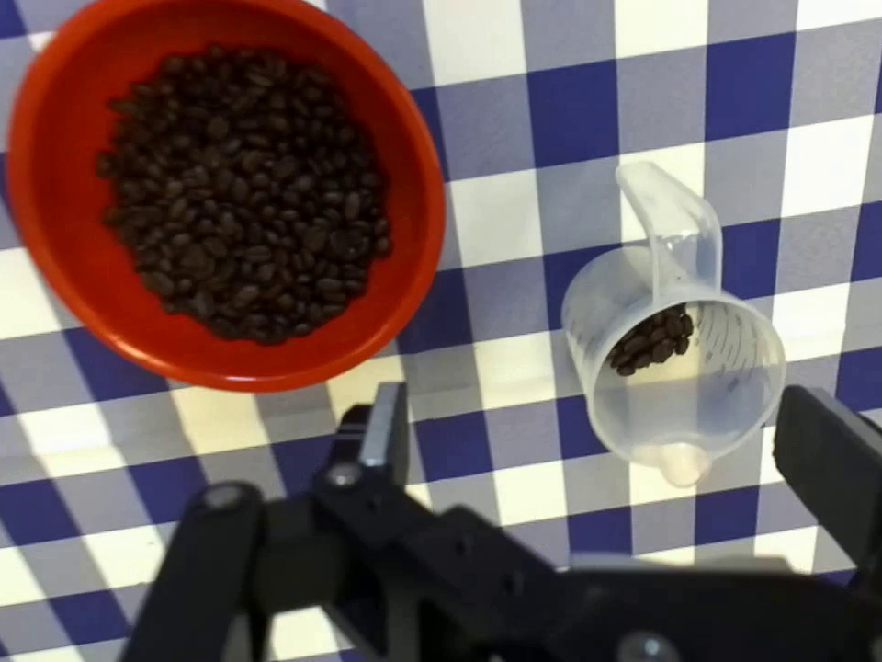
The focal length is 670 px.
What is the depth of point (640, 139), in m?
0.325
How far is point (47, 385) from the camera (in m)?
0.361
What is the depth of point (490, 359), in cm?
37.3
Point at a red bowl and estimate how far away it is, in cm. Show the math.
Position in the image: (62, 188)
Endpoints: (9, 196), (444, 196)
Size in the image = 444 − 9 = 435 px
Real size ≈ 16.8 cm
Depth = focal length × real size / size in the image = 670 × 16.8 / 435 = 25.9 cm
